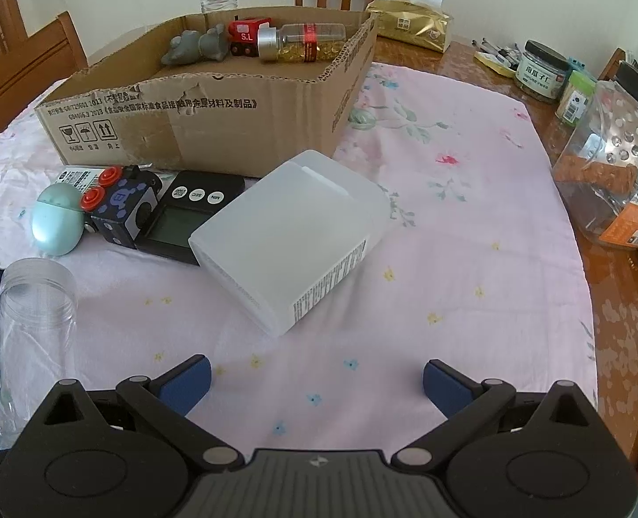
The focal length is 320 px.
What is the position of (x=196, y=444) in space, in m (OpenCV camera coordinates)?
(-0.025, 0.038, 0.056)

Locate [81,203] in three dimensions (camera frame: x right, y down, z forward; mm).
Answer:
(-152, -39, 169)

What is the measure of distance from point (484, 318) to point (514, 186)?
0.427ft

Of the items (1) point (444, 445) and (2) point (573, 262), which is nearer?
(1) point (444, 445)

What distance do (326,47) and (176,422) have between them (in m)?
0.344

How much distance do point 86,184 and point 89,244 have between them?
5.9 centimetres

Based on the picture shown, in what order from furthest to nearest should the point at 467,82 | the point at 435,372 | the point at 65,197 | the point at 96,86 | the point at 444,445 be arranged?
the point at 467,82
the point at 96,86
the point at 65,197
the point at 435,372
the point at 444,445

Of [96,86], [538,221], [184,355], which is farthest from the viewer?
[96,86]

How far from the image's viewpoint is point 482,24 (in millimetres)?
887

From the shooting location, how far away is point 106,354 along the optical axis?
143 millimetres

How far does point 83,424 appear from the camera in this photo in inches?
2.07

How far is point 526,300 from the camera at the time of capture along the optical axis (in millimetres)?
167

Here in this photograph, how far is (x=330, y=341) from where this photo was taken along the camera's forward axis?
0.152 metres

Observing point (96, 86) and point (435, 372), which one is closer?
point (435, 372)

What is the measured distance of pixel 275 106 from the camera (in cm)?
15.8

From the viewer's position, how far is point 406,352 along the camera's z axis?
0.149 meters

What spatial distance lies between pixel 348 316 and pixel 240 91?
0.130 meters

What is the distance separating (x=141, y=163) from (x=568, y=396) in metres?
0.274

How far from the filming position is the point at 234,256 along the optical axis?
136 millimetres

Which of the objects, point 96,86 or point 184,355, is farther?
point 96,86

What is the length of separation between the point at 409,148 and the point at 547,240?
0.126 meters

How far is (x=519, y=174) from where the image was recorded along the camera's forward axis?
0.235 meters

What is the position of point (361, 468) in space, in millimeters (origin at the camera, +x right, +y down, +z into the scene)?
(8, 37, 50)
